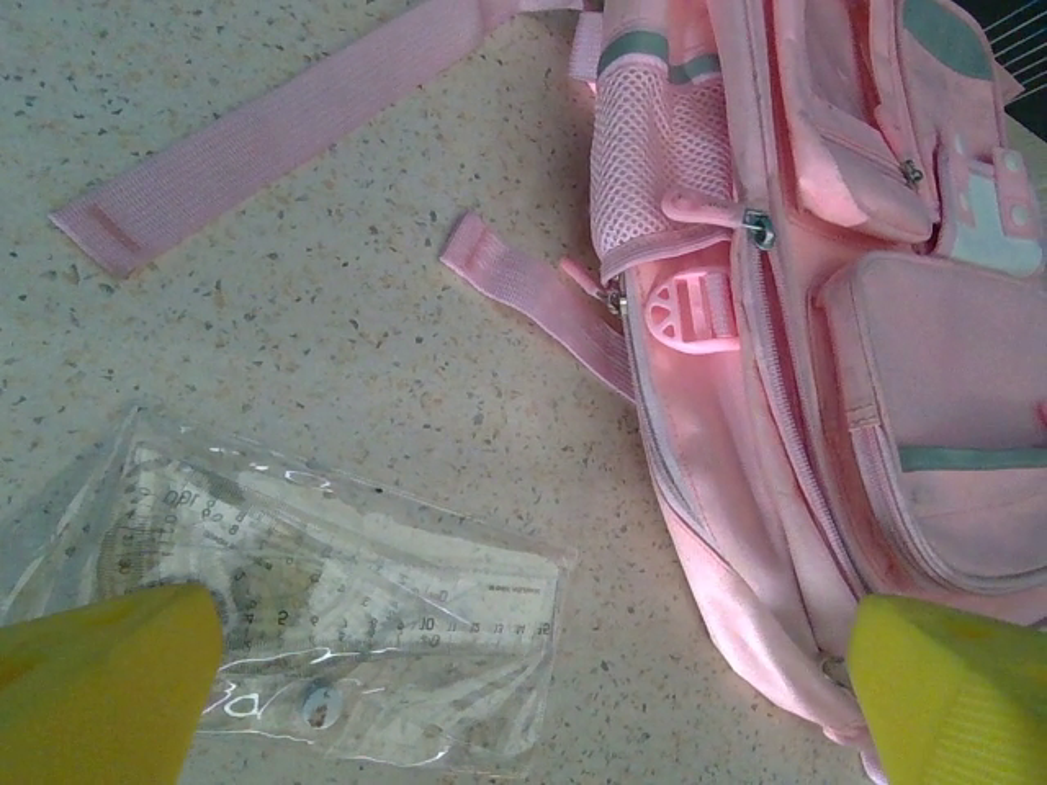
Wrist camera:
Planning a pinch grasp: is the pink buckle at x=689, y=311 narrower than the 50 millimeters finger gap?
yes

how far away is the pink buckle at x=689, y=311 from the backpack at x=815, y=306
around 62 millimeters

